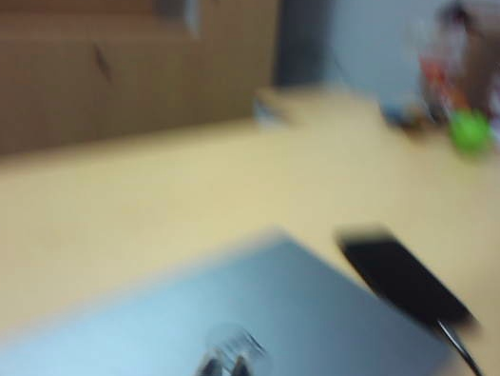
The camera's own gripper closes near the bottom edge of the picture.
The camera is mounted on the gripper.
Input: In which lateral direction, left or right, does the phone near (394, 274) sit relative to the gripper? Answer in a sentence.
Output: Relative to my fingers, the phone near (394, 274) is on my right.
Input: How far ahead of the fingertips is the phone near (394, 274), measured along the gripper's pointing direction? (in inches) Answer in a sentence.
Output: Counting only the direction the gripper points, the phone near (394, 274) is ahead of the jaw tips by 13.0 inches.
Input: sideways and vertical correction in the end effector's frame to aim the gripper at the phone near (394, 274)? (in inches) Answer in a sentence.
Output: The in-plane displacement from the gripper axis to the phone near (394, 274) amounts to 6.0 inches right and 9.3 inches down.
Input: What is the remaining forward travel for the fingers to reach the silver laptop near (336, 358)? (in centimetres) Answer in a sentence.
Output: To be level with the silver laptop near (336, 358), the gripper must still advance 18.9 centimetres.
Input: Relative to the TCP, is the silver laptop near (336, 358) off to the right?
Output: Yes
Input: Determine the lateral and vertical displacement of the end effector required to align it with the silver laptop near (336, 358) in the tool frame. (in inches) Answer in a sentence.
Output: The in-plane displacement from the gripper axis to the silver laptop near (336, 358) amounts to 2.6 inches right and 8.3 inches down.
